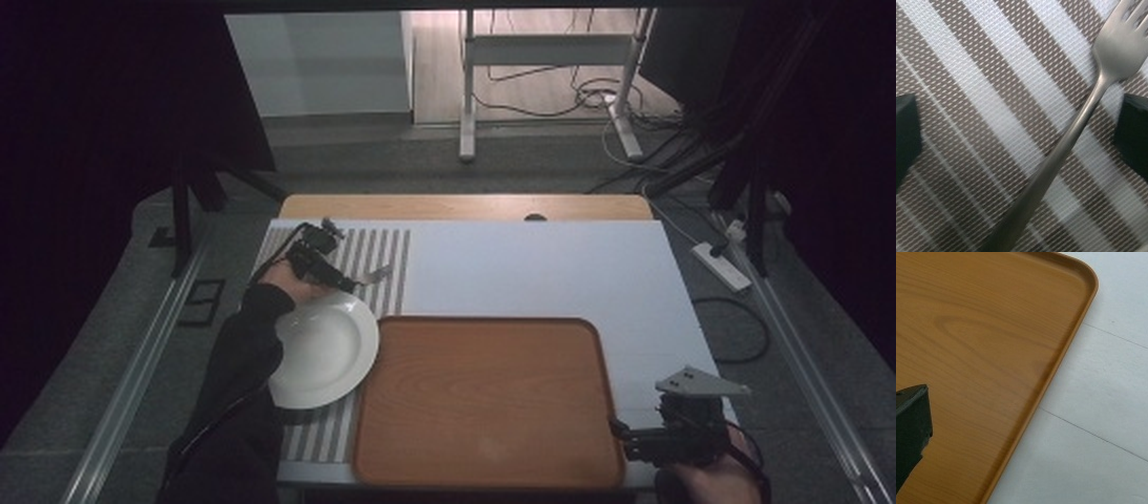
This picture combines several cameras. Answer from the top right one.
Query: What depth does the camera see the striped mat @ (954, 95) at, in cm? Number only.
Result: 9.4
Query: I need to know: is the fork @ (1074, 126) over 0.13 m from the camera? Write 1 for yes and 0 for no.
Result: 0
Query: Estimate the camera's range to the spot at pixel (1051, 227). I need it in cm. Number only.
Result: 9.9
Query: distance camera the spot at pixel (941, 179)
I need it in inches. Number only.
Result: 3.7
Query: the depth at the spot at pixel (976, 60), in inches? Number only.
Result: 3.8
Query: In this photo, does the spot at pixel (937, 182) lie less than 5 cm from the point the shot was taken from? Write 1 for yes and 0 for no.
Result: 0
